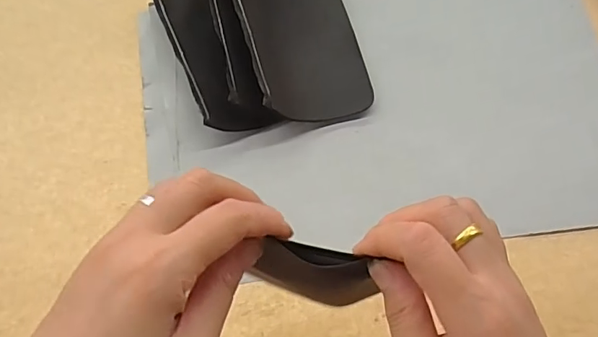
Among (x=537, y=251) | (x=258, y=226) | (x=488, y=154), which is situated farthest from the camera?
(x=488, y=154)

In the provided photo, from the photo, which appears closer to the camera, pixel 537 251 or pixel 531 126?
pixel 537 251

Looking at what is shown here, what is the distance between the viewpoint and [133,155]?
566mm

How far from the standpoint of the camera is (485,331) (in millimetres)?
189

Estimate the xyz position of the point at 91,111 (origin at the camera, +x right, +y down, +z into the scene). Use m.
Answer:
(-0.242, -0.067, 0.581)

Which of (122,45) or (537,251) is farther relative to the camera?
(122,45)

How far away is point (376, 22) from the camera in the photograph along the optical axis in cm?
63.5

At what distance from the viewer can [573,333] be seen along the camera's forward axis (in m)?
0.509

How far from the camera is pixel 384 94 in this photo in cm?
60.3

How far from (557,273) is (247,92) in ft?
1.274

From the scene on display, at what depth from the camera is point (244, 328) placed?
50.7 centimetres

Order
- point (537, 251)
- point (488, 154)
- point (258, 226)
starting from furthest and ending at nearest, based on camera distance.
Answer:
point (488, 154) > point (537, 251) > point (258, 226)

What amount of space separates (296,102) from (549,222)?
0.321m

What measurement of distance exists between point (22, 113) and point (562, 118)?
0.641m

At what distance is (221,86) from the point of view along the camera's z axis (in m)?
0.552

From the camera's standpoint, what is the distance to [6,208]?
1.769 ft

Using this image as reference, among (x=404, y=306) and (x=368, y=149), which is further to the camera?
(x=368, y=149)

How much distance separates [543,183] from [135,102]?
1.600ft

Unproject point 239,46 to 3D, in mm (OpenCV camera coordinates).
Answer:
(-69, -140, 570)

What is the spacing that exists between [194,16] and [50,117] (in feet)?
0.669

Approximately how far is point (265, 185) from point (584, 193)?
0.371 m

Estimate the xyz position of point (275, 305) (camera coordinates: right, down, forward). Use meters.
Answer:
(-0.024, 0.141, 0.519)

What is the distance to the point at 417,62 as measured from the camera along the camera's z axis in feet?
2.062
